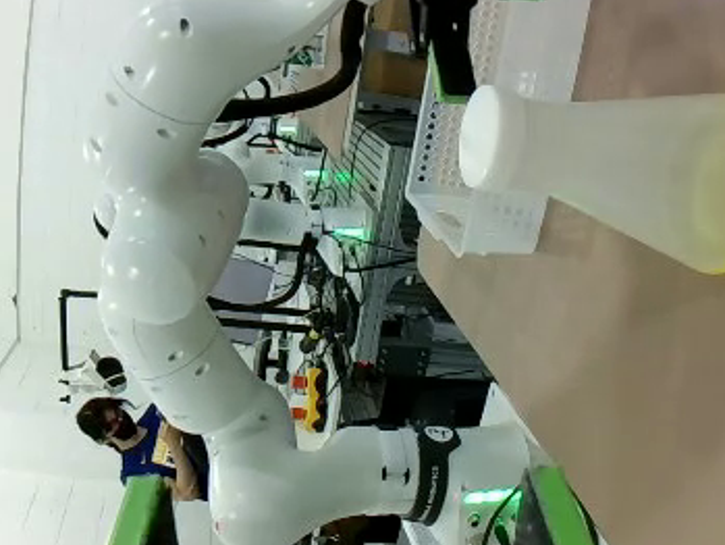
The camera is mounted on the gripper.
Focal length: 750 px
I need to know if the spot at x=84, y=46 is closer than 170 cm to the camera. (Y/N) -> N.
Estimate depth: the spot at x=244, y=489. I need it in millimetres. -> 769 mm.
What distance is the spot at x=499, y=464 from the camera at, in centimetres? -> 88.3 cm.
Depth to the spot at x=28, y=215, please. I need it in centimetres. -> 422.1 cm.
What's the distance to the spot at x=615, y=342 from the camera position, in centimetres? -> 52.8 cm.
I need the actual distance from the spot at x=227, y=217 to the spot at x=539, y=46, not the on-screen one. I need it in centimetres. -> 29.3 cm.
